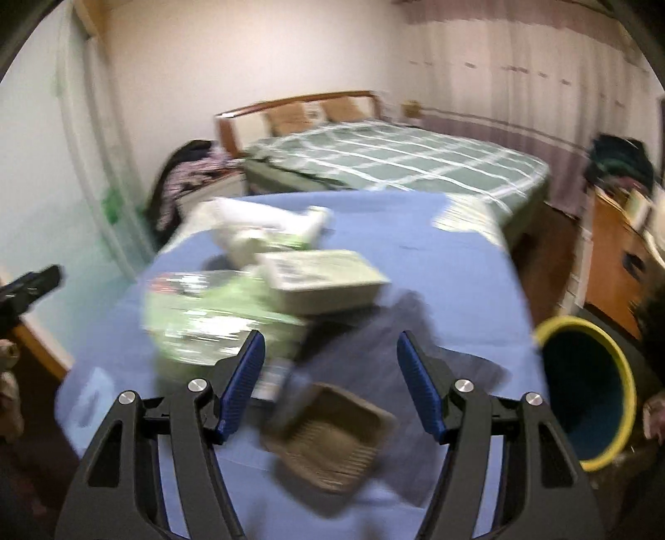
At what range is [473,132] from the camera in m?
2.329

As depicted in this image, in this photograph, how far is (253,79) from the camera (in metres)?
1.851

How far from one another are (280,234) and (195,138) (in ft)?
7.426

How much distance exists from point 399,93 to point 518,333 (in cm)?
363.0

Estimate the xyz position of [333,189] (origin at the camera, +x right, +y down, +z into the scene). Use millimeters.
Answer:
(14, -377, 1118)

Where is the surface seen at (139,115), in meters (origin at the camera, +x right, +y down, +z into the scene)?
(-1.671, -1.376, 1.440)

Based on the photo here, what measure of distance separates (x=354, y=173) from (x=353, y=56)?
2275mm

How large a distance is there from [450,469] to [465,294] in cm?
25.4

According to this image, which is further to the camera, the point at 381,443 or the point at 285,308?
the point at 285,308

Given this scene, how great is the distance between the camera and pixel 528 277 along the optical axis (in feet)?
4.495

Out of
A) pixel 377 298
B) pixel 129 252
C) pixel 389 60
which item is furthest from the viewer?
pixel 389 60

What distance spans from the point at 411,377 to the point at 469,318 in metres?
0.183

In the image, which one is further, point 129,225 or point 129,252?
point 129,225

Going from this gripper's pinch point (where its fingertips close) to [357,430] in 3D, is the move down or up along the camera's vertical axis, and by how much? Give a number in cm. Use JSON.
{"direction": "down", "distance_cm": 8.1}

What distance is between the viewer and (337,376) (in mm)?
210

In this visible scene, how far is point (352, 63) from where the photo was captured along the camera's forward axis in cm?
222.9

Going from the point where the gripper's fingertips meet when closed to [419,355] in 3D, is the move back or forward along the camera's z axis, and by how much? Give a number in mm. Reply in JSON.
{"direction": "back", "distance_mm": 37}

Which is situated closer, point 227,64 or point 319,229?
point 319,229

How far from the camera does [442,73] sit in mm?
2191

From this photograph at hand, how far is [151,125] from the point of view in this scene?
1.554 metres

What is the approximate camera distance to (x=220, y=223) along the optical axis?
0.354 metres

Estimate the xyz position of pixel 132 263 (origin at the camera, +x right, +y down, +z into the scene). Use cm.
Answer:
(-110.3, -5.1, 111.2)

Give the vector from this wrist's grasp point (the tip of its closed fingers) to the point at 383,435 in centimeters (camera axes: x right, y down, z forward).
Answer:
(3.5, 7.5, 1.6)

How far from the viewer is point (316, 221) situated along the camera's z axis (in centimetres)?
34.8

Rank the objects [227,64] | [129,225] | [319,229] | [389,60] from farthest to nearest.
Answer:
[389,60], [227,64], [129,225], [319,229]

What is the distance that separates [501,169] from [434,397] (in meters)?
1.540

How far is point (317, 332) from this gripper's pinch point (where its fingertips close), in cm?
12.4
